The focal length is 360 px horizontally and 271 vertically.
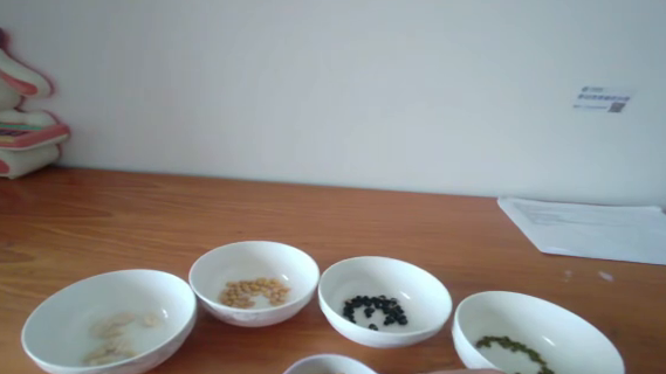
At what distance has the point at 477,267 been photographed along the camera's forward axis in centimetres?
46.5

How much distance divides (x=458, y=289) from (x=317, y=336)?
179 mm

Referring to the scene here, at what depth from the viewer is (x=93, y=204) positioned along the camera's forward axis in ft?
1.785

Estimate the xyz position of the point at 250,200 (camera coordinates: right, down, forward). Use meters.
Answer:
(-0.137, 0.031, 0.591)

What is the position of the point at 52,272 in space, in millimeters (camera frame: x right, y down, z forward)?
(-316, 127, 380)

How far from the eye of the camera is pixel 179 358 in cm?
28.9

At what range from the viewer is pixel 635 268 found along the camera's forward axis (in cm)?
49.9

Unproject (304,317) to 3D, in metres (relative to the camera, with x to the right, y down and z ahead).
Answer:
(-0.030, 0.177, 0.357)

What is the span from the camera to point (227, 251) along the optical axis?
13.68 inches

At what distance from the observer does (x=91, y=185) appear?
24.34 inches

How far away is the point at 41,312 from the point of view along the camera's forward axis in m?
0.257

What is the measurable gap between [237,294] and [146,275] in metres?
0.092

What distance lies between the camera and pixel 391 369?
29.9cm

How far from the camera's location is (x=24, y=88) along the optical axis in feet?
1.842
